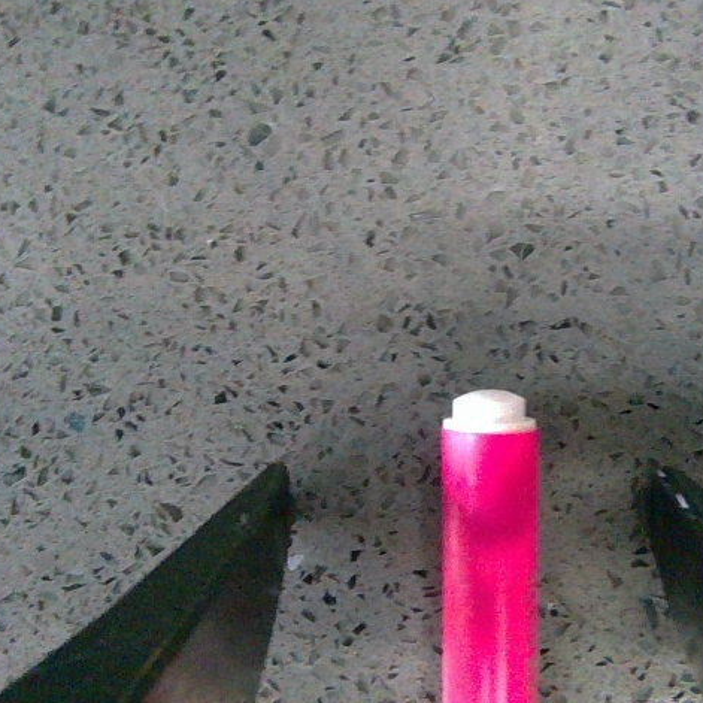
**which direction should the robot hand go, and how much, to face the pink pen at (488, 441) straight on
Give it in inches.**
The offset is 0.2 inches to the right and 0.5 inches up.

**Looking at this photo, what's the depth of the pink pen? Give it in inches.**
3.6 inches, roughly.

